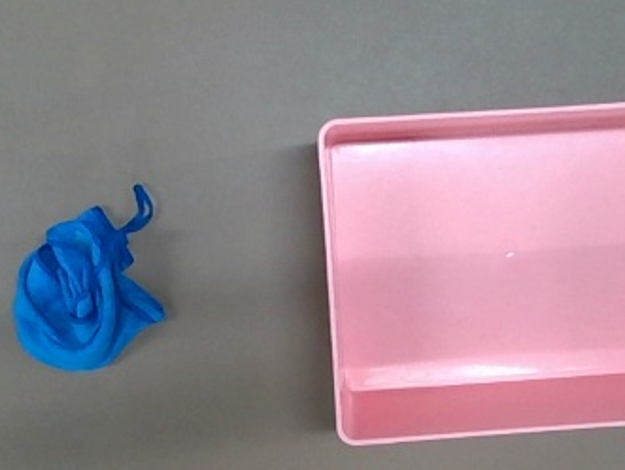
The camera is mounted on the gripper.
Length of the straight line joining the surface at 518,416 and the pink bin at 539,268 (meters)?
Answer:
0.131
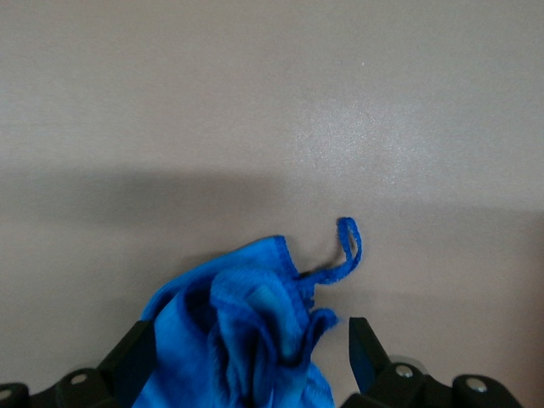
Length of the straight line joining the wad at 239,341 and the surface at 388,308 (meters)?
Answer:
0.089
